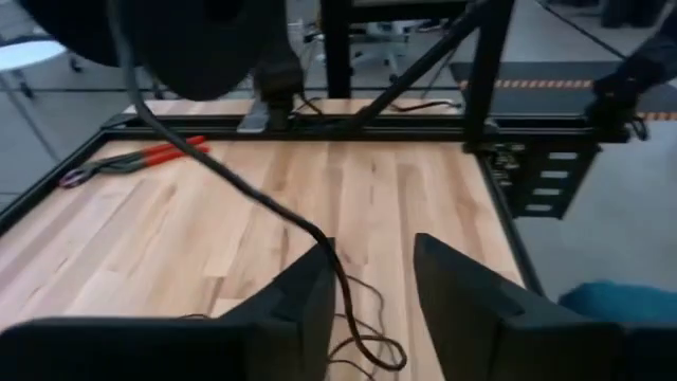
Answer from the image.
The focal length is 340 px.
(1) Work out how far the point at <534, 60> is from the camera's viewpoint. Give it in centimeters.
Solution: Approximately 289.2 cm
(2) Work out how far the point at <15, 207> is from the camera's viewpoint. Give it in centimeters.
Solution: Approximately 53.9 cm
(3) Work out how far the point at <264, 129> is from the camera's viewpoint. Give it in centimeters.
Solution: Approximately 68.6 cm
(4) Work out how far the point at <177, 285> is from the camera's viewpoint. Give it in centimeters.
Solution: Approximately 43.5 cm
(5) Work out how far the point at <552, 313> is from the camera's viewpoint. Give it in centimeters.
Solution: Approximately 6.1 cm
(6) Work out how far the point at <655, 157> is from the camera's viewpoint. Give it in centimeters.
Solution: Approximately 187.2 cm
